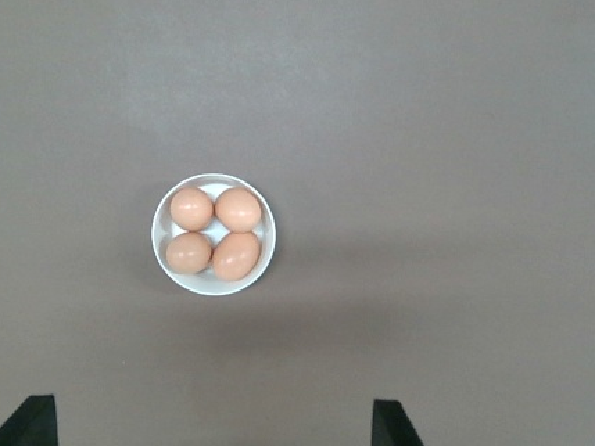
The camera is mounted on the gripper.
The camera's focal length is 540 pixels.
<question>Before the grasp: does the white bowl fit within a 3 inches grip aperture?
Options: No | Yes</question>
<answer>No</answer>
